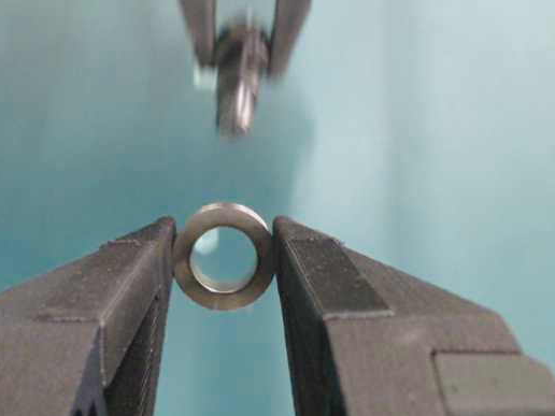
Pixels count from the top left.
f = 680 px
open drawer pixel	open drawer not found
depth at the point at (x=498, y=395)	6.8 centimetres
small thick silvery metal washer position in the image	(x=224, y=255)
